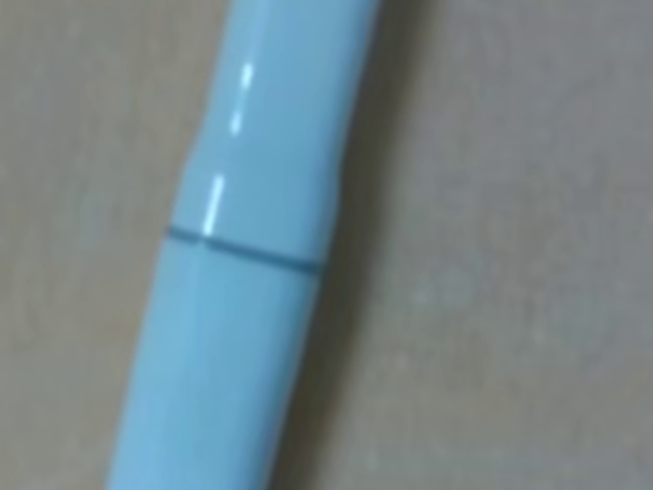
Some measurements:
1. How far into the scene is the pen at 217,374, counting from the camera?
About 11.1 centimeters.
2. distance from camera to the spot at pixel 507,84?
About 12.3 centimeters.
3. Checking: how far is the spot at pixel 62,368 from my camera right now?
About 12.4 centimeters.
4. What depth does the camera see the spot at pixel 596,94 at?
About 12.4 centimeters.
